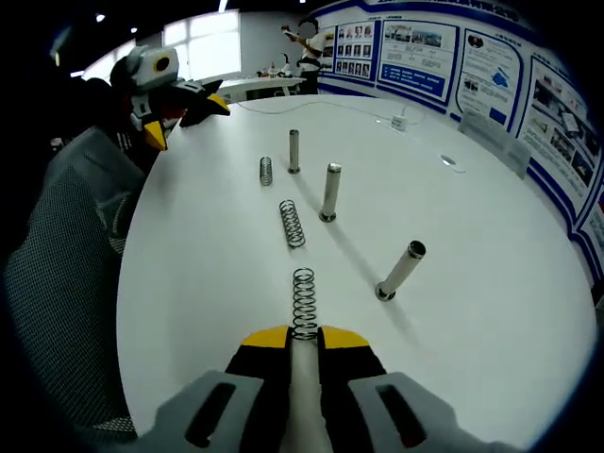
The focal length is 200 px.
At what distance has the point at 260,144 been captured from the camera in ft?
1.052

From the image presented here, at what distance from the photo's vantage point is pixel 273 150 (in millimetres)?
304

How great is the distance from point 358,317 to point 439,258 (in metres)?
0.109

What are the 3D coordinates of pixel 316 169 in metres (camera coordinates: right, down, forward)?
(0.015, -0.086, 0.263)

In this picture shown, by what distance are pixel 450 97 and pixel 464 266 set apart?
7.418 feet

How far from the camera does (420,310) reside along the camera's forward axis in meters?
0.132

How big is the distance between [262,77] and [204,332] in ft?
9.678

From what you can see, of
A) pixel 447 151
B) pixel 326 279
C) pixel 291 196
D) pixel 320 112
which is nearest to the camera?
pixel 326 279

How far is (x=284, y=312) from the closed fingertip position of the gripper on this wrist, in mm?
21

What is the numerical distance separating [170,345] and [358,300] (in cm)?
14.9

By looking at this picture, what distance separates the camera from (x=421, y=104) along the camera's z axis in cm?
167.2

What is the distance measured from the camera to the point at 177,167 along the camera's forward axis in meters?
0.276

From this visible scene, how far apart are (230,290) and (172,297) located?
0.179ft

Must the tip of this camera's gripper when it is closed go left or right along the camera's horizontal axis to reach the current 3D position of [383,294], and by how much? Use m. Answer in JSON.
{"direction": "right", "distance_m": 0.056}

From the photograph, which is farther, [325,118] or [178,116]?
[325,118]

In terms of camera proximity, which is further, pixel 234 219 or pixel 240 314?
pixel 234 219

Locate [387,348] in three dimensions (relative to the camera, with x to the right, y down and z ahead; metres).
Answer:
(0.057, 0.082, 0.114)

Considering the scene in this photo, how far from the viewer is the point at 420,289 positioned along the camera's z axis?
0.474 ft

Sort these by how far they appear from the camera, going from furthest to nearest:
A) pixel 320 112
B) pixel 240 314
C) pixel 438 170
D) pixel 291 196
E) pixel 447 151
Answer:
1. pixel 320 112
2. pixel 447 151
3. pixel 438 170
4. pixel 291 196
5. pixel 240 314

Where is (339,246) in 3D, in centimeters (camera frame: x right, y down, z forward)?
(3.0, 1.3, 17.4)

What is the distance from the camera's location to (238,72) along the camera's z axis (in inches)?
118.19

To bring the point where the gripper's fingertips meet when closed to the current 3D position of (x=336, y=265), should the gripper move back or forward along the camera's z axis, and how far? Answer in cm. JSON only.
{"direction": "forward", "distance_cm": 3.5}

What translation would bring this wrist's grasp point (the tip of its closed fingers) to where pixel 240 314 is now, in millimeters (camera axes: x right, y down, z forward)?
(-51, -2, 4)

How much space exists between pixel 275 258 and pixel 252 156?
0.197m

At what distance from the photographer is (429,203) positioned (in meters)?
0.225

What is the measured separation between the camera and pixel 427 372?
0.317 ft

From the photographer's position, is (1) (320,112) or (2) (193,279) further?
(1) (320,112)
